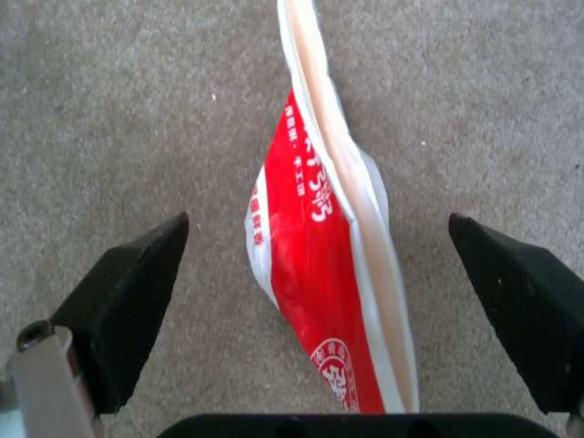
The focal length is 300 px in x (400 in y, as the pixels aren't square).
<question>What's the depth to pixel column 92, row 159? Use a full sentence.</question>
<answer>The range from the camera to pixel column 92, row 159 is 21.3 cm.</answer>
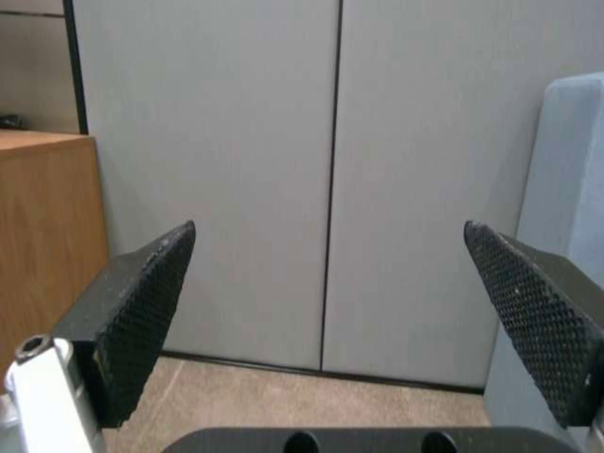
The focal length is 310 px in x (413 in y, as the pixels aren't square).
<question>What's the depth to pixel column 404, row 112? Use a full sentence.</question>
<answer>The range from the camera to pixel column 404, row 112 is 61.4 cm.</answer>
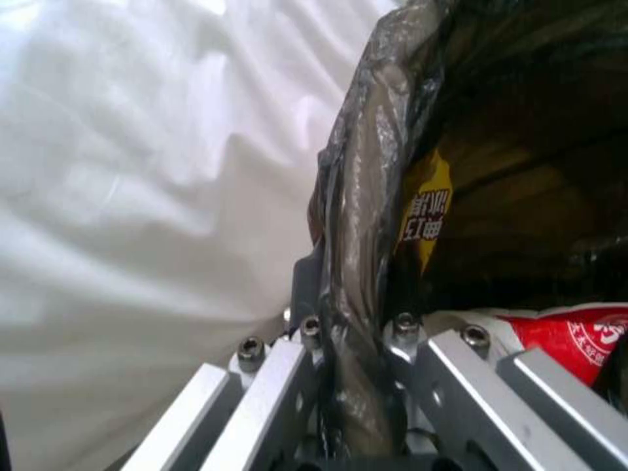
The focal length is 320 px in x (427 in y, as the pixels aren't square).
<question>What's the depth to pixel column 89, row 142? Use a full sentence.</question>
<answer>The range from the camera to pixel column 89, row 142 is 17.2 cm.</answer>
